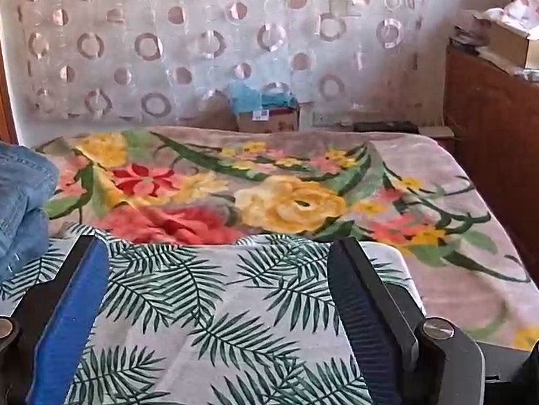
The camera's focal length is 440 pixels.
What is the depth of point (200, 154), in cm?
136.9
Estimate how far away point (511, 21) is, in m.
1.477
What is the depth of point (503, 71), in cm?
151.4
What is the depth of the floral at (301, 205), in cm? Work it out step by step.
Real span ≈ 27.5 cm
Edge pixels: (234, 196), (343, 212)
Apparent span = √((343 - 234)² + (212 - 196)²) = 110 px
Distance = focal length · real span / apparent span = 440 · 27.5 / 110 = 110.0 cm
